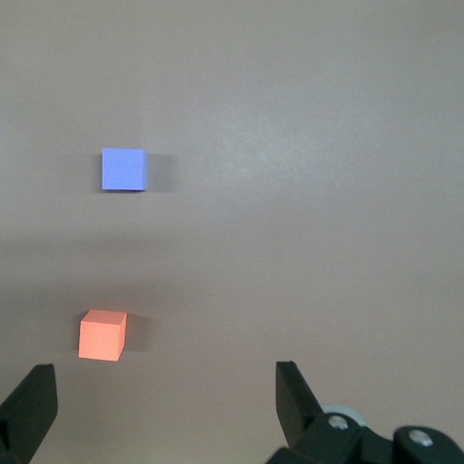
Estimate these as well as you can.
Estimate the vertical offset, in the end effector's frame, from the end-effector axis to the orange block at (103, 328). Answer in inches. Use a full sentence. In gripper coordinates, the vertical correction needed to align with the orange block at (103, 328) is 5.2 in down.
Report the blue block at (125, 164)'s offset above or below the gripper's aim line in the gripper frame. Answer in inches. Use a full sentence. The gripper's vertical error to the blue block at (125, 164), expressed in its own frame, is 4.5 in up.
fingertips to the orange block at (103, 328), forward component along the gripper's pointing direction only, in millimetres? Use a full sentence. Projected onto the approach axis, the distance from the fingertips to the orange block at (103, 328) comes to 401 mm.
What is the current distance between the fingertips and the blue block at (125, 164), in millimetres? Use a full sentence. The Euclidean distance from the gripper fingertips to the blue block at (125, 164) is 418 mm.
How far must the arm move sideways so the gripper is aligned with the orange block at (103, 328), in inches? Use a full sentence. The horizontal offset in the image from the tool tip to the orange block at (103, 328) is 4.7 in to the left.
